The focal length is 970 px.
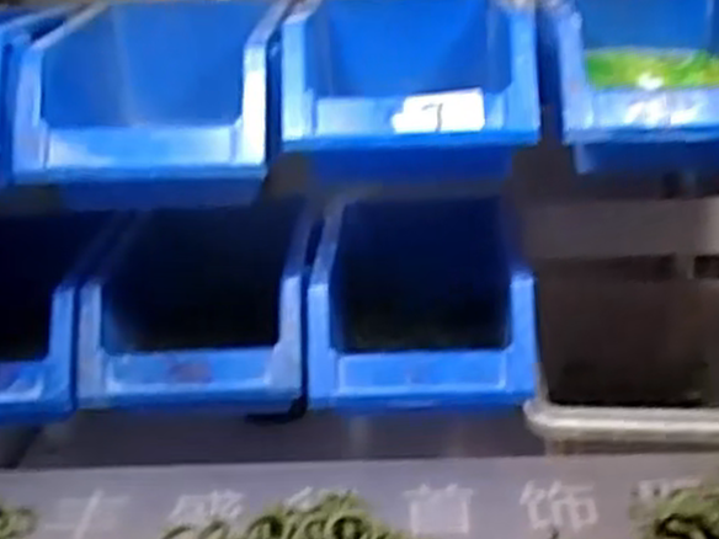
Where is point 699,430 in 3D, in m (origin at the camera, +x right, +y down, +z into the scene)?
(0.177, 0.083, 0.493)

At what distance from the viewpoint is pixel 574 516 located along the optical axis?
0.46 metres

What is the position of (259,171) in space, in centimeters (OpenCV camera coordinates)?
(-4.8, -4.7, 47.2)

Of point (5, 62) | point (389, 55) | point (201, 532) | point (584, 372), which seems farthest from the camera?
point (584, 372)

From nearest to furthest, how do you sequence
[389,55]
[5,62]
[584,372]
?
[5,62] < [389,55] < [584,372]

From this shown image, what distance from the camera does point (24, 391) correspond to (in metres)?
0.53

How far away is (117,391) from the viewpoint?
52.3cm

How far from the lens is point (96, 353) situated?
53.2cm

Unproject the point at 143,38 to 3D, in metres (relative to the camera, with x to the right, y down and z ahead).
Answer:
(-0.137, -0.146, 0.631)

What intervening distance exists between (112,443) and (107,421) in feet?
0.06

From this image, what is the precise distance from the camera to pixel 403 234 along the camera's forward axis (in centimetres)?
62.7

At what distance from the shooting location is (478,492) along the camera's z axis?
47.7 centimetres

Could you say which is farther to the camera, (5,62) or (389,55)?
(389,55)

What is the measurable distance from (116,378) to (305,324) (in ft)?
0.35

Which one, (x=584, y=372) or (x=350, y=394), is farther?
(x=584, y=372)

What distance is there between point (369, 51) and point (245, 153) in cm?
15.9

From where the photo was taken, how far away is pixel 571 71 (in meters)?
0.46

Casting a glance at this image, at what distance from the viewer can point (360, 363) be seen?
523mm

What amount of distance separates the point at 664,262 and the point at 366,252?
206 mm

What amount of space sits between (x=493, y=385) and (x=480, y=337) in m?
0.08

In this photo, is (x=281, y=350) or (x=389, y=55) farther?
(x=389, y=55)

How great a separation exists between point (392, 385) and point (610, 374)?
23.4cm

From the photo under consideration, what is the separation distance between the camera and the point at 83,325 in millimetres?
533
